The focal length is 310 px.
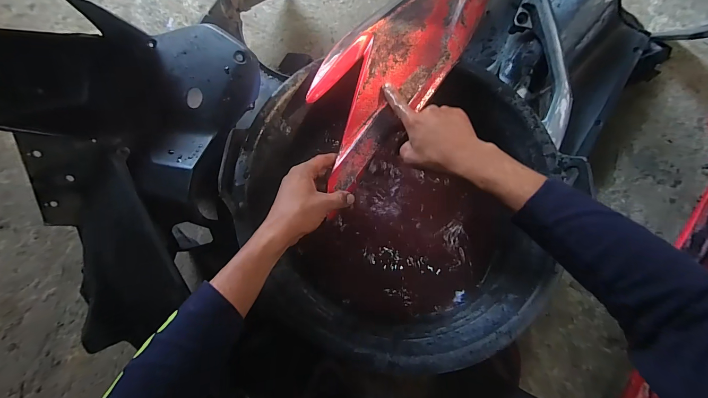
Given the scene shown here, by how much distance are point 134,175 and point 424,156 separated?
394mm

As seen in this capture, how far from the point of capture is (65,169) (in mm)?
430

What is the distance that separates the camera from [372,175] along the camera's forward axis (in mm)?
561

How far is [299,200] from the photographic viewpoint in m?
0.362

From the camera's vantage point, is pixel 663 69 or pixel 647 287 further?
pixel 663 69

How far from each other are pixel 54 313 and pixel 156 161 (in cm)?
49.1

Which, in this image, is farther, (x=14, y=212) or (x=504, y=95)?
(x=14, y=212)

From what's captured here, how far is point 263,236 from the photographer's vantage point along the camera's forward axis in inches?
13.48

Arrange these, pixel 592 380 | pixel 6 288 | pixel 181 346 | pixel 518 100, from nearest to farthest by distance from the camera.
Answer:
pixel 181 346
pixel 518 100
pixel 592 380
pixel 6 288

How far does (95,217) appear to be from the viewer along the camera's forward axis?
43.5cm

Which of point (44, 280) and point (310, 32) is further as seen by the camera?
point (310, 32)

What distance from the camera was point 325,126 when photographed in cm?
56.7

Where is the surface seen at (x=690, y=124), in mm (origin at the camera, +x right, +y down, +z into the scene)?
(788, -175, 727)

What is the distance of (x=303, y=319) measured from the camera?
0.403 metres

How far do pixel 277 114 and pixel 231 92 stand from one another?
0.074 metres

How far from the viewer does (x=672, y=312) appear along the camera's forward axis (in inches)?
9.53

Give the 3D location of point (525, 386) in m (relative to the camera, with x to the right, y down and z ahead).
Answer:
(0.326, 0.356, 0.590)

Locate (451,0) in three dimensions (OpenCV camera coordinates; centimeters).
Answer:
(15.9, -32.5, 50.8)

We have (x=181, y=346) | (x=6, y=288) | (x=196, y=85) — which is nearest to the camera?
(x=181, y=346)

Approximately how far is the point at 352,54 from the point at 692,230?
718 mm

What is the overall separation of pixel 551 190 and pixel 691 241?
1.714 feet

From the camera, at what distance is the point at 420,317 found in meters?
0.485

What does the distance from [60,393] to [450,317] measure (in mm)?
732
